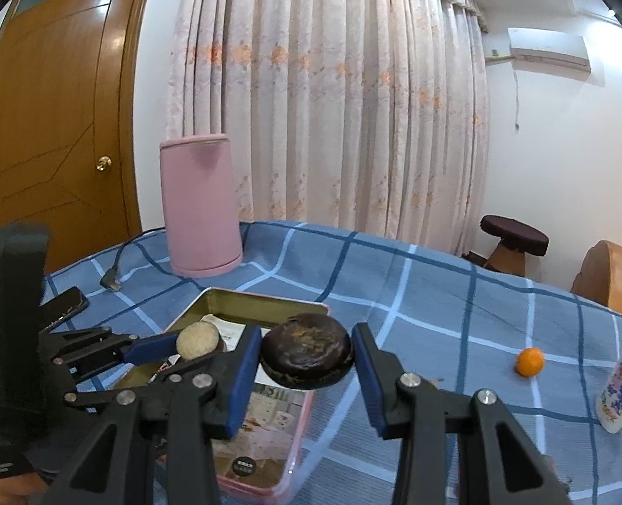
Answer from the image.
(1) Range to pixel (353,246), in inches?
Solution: Approximately 16.7in
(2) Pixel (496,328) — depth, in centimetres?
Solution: Approximately 28.7cm
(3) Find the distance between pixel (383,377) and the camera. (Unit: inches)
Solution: Approximately 3.1in
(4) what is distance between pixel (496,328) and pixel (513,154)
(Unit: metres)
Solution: Approximately 2.394m
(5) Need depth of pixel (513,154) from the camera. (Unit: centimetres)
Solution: Approximately 176.3cm
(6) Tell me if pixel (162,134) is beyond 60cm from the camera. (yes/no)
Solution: Yes
